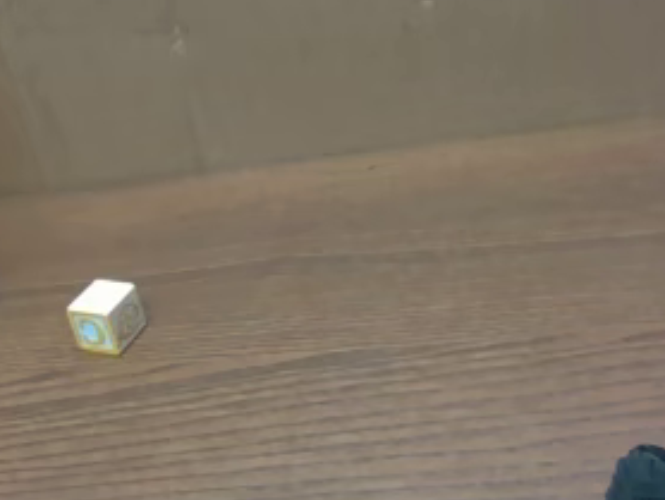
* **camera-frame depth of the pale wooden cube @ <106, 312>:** 0.433 meters
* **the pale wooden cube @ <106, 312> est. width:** 0.046 meters
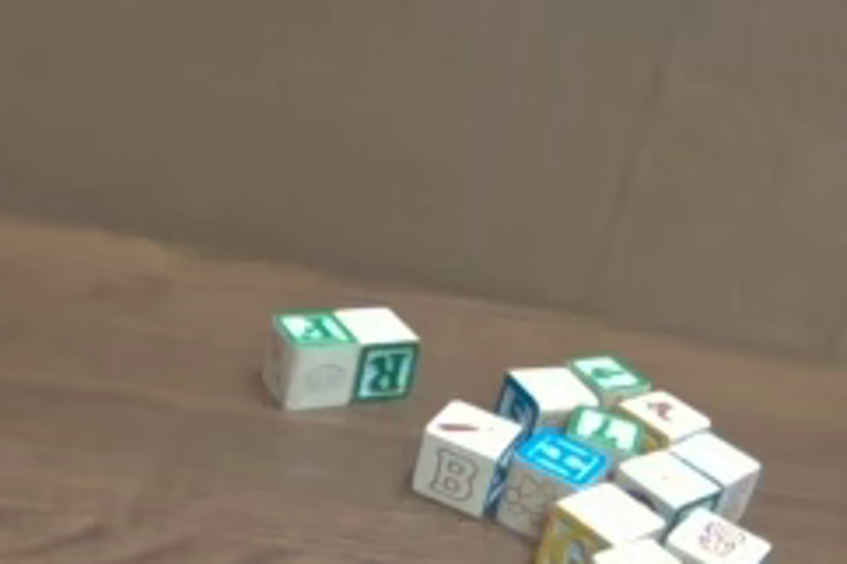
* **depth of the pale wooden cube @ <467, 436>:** 0.426 meters
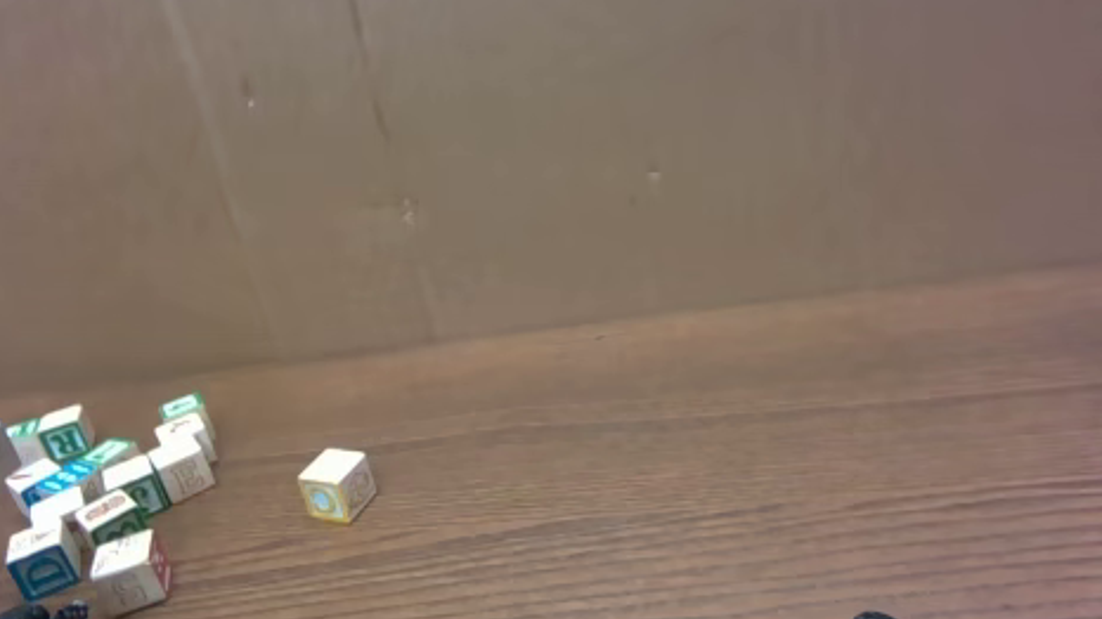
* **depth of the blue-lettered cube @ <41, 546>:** 0.432 meters
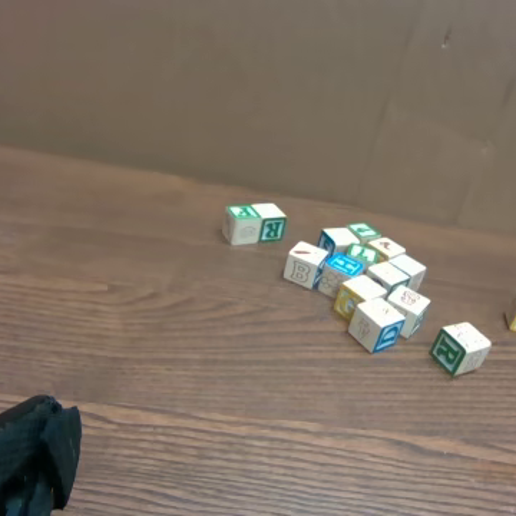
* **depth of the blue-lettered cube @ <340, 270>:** 0.416 meters
